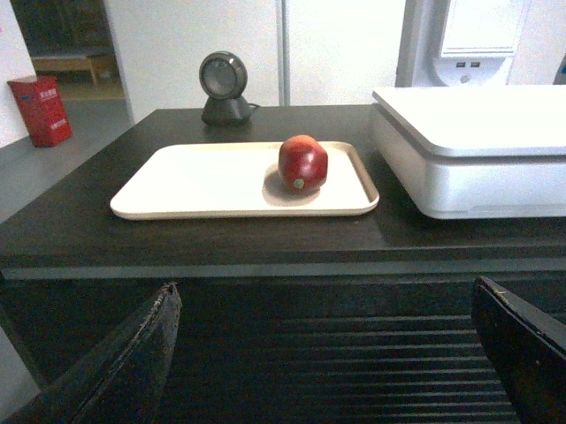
<question>Which way should the end effector shift to line up with the tray located at (x=187, y=180), left or right? Reply in plain English.</question>
<answer>Left, I think.</answer>
<question>How far away from the viewer does the tray located at (x=187, y=180) sit? Report lengths in centimetres. Roughly is fine. Reply in plain English.</question>
<answer>Looks like 47 cm.</answer>
